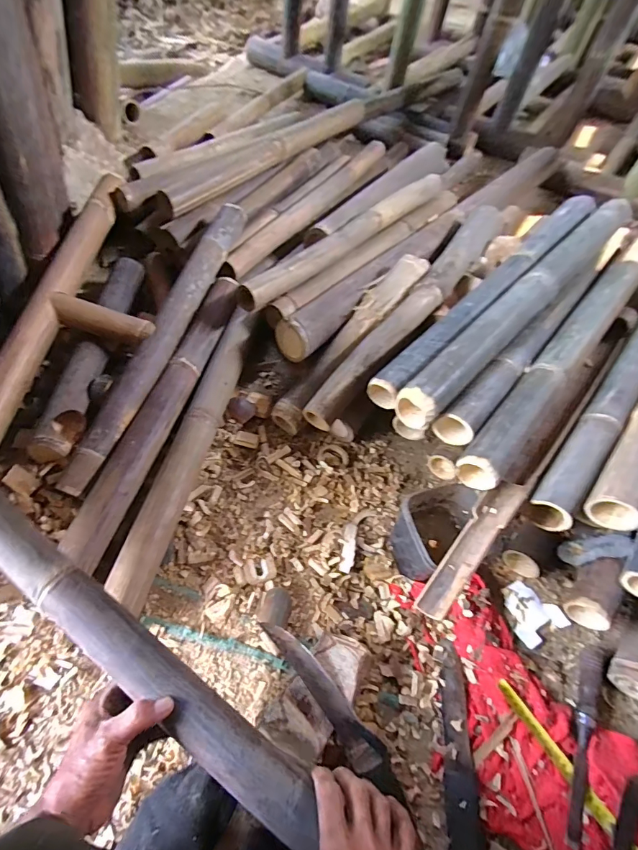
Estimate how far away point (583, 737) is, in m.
0.533
